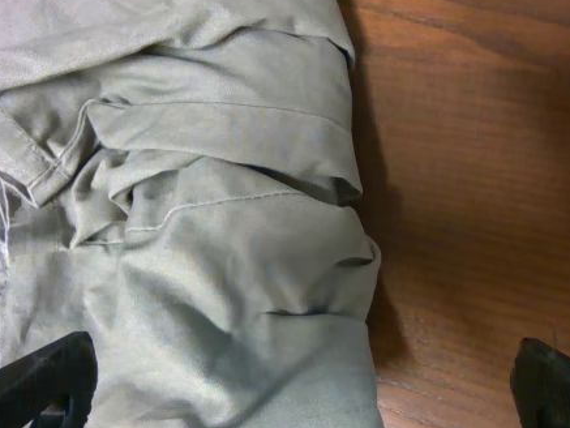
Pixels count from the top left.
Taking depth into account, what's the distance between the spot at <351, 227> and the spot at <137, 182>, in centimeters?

The estimated distance from the spot at <137, 182> to the spot at <351, 227> is 9.1 cm.

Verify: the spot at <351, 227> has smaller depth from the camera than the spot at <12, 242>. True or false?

True.

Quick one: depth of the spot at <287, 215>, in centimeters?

The spot at <287, 215> appears at a camera distance of 15.9 cm.

